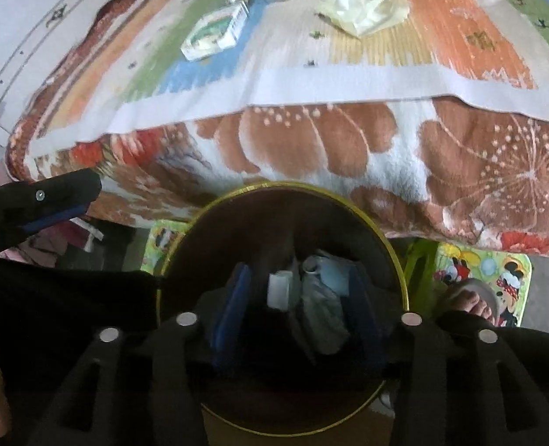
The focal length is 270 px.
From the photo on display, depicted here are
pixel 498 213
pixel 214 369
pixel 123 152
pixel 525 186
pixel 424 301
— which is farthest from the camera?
pixel 424 301

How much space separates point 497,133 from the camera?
0.527 ft

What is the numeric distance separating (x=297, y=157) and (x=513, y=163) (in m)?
0.207

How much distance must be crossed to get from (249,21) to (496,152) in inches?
13.65

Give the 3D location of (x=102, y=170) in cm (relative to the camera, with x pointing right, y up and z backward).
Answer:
(-28.7, 8.0, -37.3)

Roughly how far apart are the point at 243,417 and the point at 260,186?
9.18 inches

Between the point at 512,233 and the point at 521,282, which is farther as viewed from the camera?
the point at 521,282

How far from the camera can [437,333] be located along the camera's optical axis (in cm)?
6.1

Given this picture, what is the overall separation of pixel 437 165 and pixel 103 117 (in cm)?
44.8

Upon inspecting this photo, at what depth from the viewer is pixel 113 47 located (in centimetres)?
48.3

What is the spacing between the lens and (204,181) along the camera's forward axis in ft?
1.042

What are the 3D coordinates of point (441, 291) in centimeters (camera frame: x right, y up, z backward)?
(28.8, -12.7, -39.6)

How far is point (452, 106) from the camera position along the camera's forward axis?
172 millimetres

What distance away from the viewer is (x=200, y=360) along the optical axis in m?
0.067

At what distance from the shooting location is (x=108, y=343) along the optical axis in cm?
6.8

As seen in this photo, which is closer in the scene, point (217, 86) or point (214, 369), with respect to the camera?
point (214, 369)

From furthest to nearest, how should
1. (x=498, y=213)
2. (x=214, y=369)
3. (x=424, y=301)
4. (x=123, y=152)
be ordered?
(x=424, y=301), (x=123, y=152), (x=498, y=213), (x=214, y=369)

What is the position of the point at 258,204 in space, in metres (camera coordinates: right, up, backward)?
(-0.017, 0.019, -0.286)

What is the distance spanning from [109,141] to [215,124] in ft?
0.630

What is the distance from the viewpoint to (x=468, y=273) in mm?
383

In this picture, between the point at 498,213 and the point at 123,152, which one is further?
the point at 123,152

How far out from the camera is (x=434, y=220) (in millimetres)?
245

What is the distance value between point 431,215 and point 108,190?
53.9 centimetres
